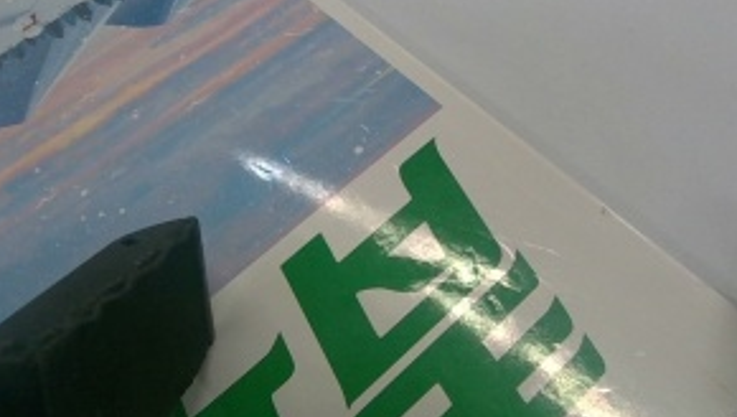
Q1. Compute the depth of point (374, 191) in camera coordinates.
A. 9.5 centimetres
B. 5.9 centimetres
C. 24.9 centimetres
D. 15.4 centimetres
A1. A

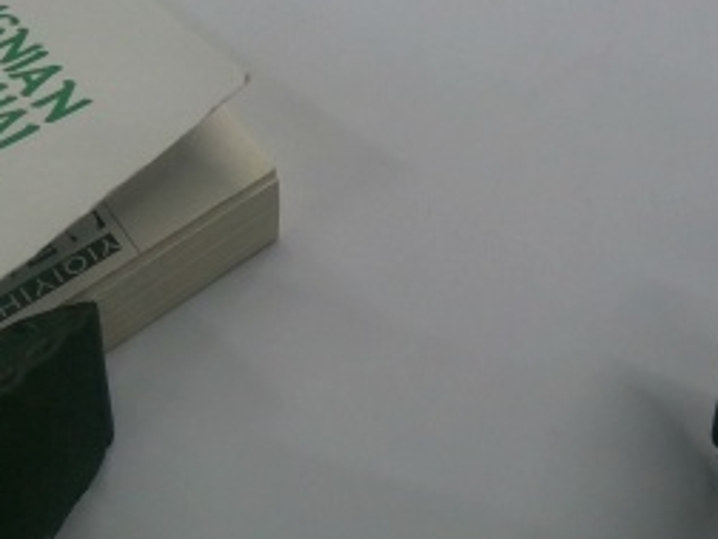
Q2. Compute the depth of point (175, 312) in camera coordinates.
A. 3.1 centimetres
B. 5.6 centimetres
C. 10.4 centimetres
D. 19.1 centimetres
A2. C

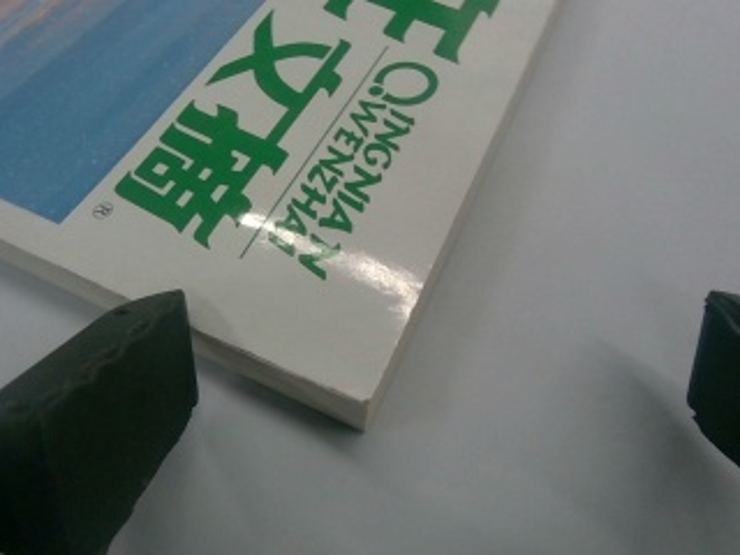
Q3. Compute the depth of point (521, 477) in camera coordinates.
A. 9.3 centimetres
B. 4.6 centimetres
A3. A

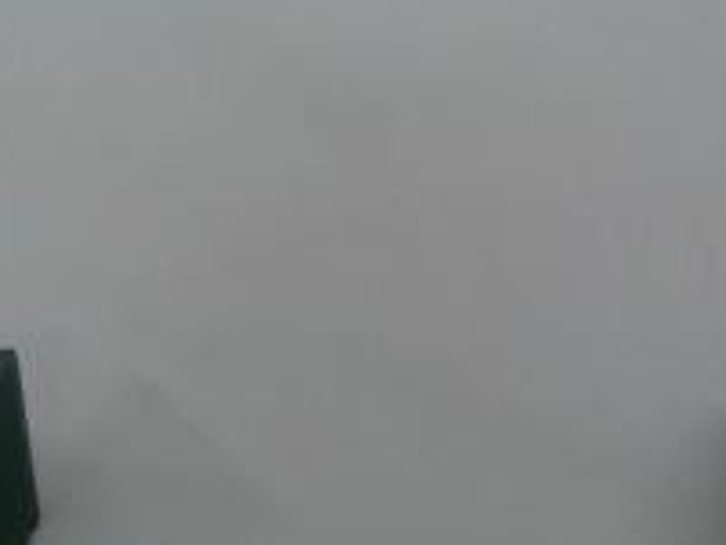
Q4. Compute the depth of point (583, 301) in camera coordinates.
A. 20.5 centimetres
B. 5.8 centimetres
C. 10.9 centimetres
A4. C

